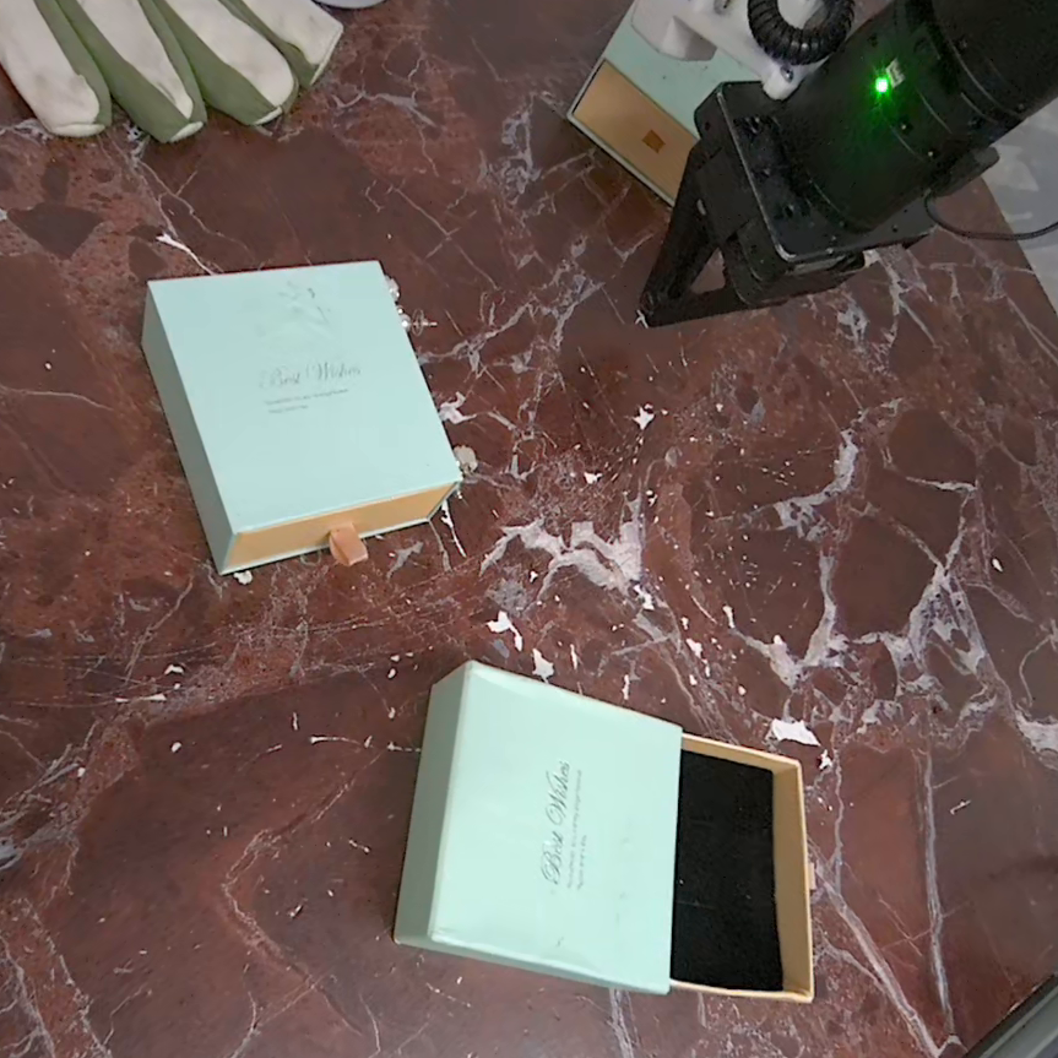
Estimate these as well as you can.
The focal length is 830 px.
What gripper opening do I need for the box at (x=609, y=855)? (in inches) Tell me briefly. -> To grasp the box at (x=609, y=855), the gripper must open about 3.6 in.
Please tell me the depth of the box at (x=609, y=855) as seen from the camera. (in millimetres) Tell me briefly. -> The camera is separated from the box at (x=609, y=855) by 292 mm.
